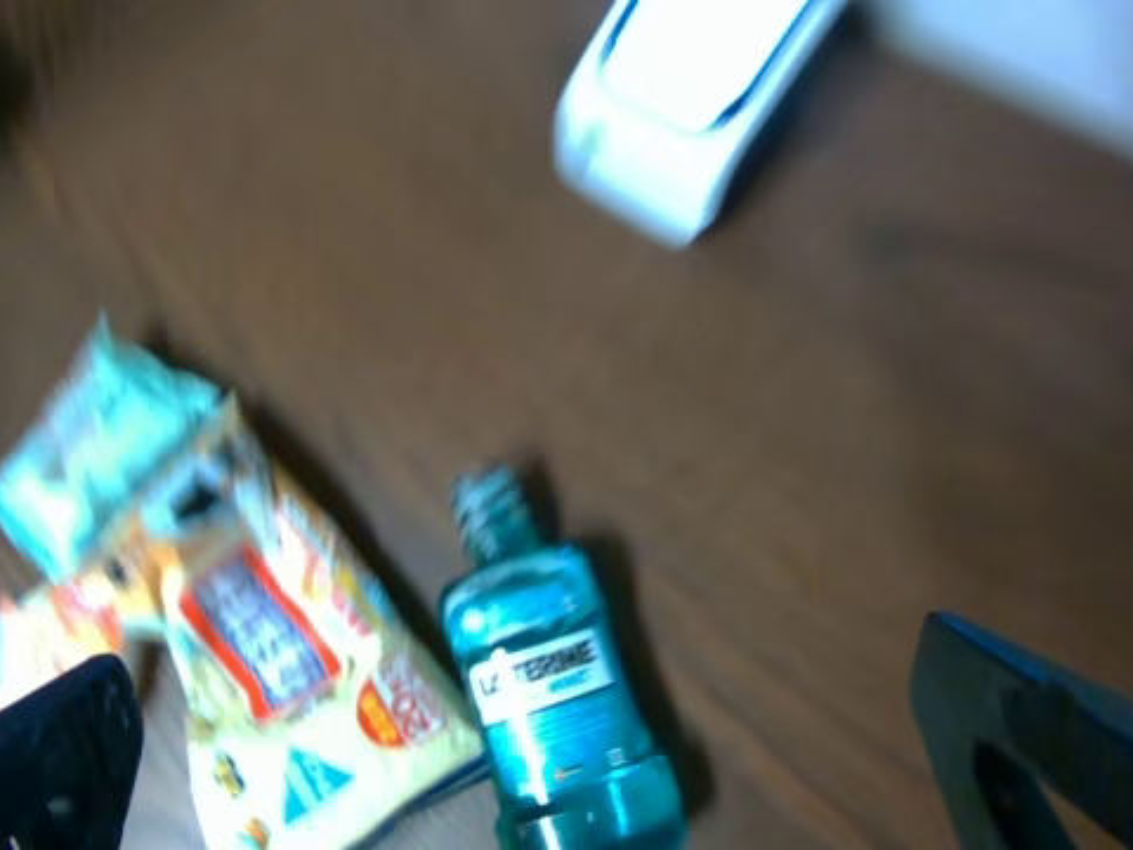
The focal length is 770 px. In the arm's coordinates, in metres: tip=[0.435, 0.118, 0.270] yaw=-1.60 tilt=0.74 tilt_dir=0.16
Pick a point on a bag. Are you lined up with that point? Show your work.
Bag: pixel (284, 662)
Going straight down, the gripper lands at: (598, 670)
Offset right in the image: about -0.142 m
Offset up in the image: about 0.001 m
Image right, in the arm's axes = (cos(yaw), sin(yaw)) = (cos(-1.60), sin(-1.60)) = (-0.029, -1.000)
Image up, in the arm's axes = (-sin(yaw), cos(yaw)) = (1.000, -0.029)
Move = offset right * image right + offset up * image up = -0.142 * (-0.029, -1.000) + 0.001 * (1.000, -0.029) = (0.005, 0.142) m
Target = tip + move = (0.435, 0.118) + (0.005, 0.142) = (0.440, 0.260) m
Length of the move = sqrt(0.005^2 + 0.142^2) = 0.142 m
Lined up (within 0.02 m)? 0.142 >= 0.02, so no
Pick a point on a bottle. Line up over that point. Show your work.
Bottle: pixel (555, 695)
Going straight down, the gripper lands at: (598, 670)
Offset right in the image: about -0.018 m
Offset up in the image: about -0.011 m
Image right, in the arm's axes = (cos(yaw), sin(yaw)) = (cos(-1.60), sin(-1.60)) = (-0.029, -1.000)
Image up, in the arm's axes = (-sin(yaw), cos(yaw)) = (1.000, -0.029)
Move = offset right * image right + offset up * image up = -0.018 * (-0.029, -1.000) + (-0.011) * (1.000, -0.029) = (-0.010, 0.018) m
Target = tip + move = (0.435, 0.118) + (-0.010, 0.018) = (0.425, 0.136) m
Length of the move = sqrt((-0.010)^2 + 0.018^2) = 0.021 m
Lined up already (within 0.02 m)? 0.021 >= 0.02, so no
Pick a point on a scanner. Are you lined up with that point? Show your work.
Scanner: pixel (699, 86)
Going straight down, the gripper lands at: (598, 670)
Offset right in the image: about 0.054 m
Offset up in the image: about 0.248 m
Image right, in the arm's axes = (cos(yaw), sin(yaw)) = (cos(-1.60), sin(-1.60)) = (-0.029, -1.000)
Image up, in the arm's axes = (-sin(yaw), cos(yaw)) = (1.000, -0.029)
Move = offset right * image right + offset up * image up = 0.054 * (-0.029, -1.000) + 0.248 * (1.000, -0.029) = (0.246, -0.061) m
Target = tip + move = (0.435, 0.118) + (0.246, -0.061) = (0.681, 0.057) m
Length of the move = sqrt(0.246^2 + (-0.061)^2) = 0.253 m
Lined up (within 0.02 m)? 0.253 >= 0.02, so no
